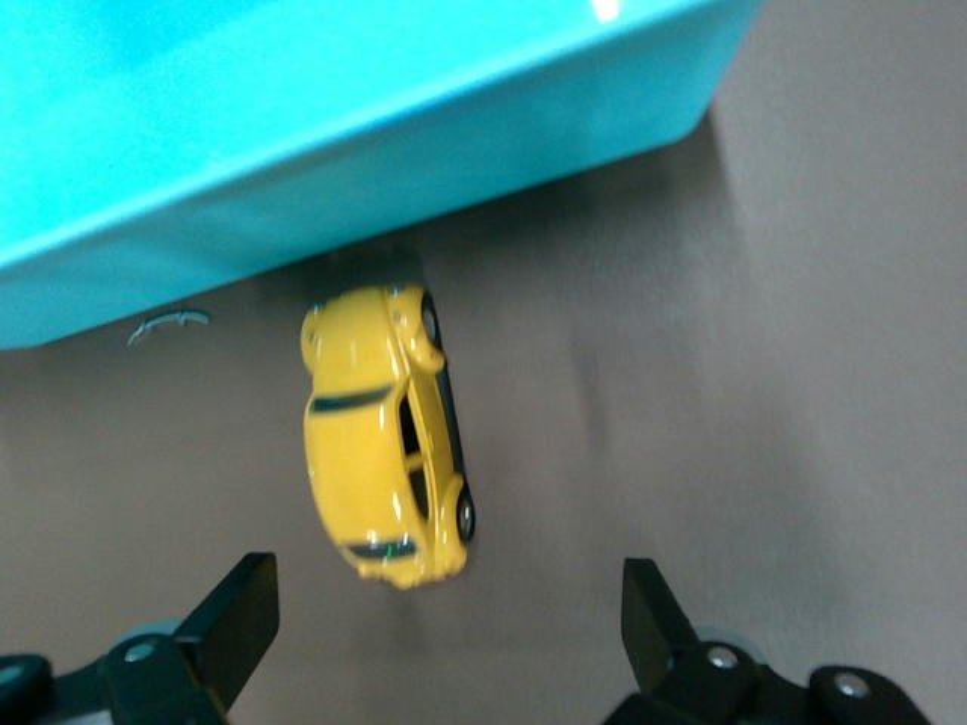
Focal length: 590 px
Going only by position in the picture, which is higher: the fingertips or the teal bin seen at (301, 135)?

The teal bin seen at (301, 135) is higher in the picture.

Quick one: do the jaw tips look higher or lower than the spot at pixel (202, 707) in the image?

The jaw tips are higher in the image.

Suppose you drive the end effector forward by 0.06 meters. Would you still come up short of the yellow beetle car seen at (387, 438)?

Nope.

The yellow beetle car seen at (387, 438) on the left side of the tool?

Yep.

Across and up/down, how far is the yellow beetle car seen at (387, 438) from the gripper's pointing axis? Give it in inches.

Shift 0.9 inches to the left and 1.5 inches up.

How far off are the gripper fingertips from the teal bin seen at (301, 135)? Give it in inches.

Estimated at 4.8 inches.

